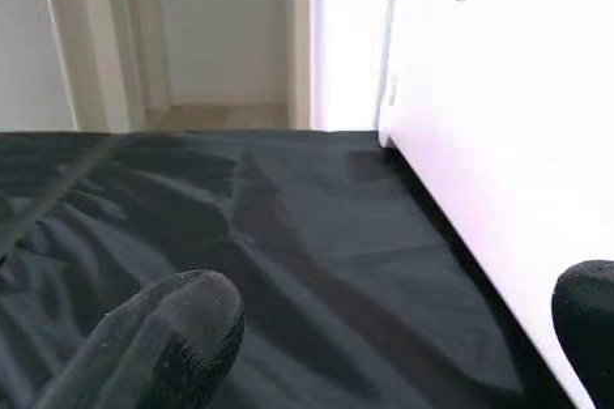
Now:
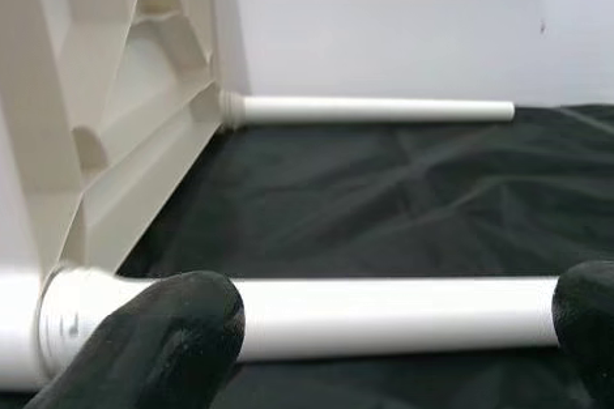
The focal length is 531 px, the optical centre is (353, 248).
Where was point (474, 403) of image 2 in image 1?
out of view
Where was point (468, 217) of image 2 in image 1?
out of view
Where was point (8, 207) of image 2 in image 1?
out of view
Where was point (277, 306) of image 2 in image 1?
out of view
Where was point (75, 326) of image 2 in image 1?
out of view
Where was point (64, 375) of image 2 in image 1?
on the gripper
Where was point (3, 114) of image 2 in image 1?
out of view
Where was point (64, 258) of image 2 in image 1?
out of view
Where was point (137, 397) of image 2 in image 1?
on the gripper
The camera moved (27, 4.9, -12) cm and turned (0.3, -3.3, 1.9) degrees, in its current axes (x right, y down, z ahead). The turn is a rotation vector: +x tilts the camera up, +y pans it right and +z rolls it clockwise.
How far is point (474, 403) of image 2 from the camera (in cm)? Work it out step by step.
Same point in image 1: out of view, so can't triangulate
Estimated depth ≈ 23.5 cm
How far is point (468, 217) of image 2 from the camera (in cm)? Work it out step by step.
Same point in image 1: out of view, so can't triangulate
Estimated depth ≈ 42.9 cm
